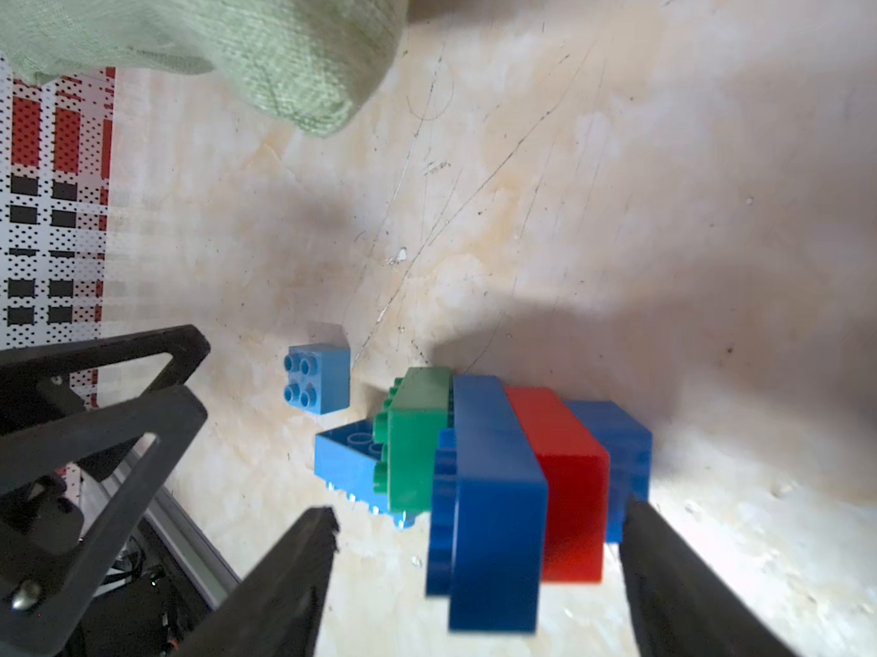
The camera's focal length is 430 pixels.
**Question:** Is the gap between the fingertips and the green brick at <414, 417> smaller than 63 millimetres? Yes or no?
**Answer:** yes

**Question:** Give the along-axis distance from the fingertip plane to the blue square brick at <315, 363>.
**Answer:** 129 millimetres

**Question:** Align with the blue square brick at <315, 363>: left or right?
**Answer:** left

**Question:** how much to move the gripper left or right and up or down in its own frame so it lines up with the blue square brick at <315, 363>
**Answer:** left 85 millimetres, down 46 millimetres

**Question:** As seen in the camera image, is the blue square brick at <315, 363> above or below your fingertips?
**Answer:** above

